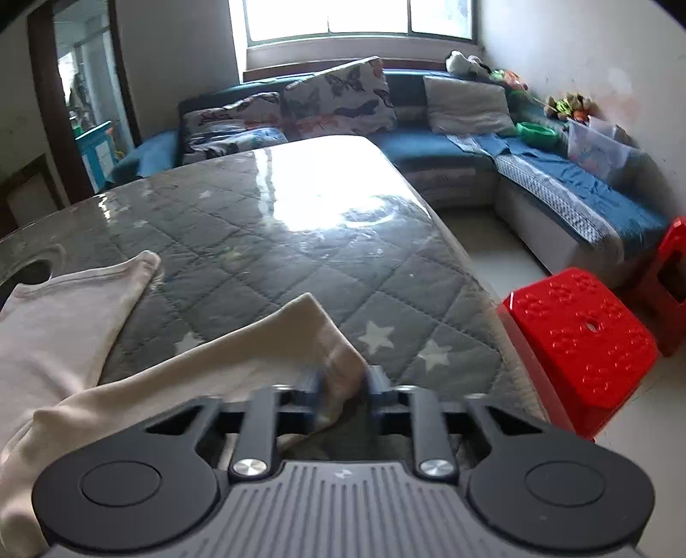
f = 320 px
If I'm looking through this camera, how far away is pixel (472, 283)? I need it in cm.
22.5
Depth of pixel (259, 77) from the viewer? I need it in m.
1.819
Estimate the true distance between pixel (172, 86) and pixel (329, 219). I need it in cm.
209.8
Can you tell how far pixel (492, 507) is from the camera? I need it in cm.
4.2
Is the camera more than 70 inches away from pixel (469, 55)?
Yes
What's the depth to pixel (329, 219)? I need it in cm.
30.4
